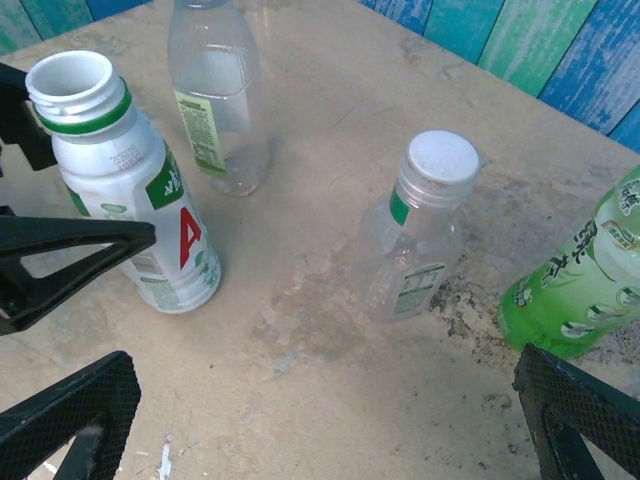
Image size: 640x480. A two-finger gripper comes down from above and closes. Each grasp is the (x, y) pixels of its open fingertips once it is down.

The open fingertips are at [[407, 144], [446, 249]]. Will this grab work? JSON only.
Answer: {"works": true}

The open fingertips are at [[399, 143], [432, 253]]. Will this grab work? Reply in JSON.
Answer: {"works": true}

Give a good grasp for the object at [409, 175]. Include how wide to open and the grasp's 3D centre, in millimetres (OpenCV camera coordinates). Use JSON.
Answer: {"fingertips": [[375, 177], [478, 218]], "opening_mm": 62, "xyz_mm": [61, -23, 225]}

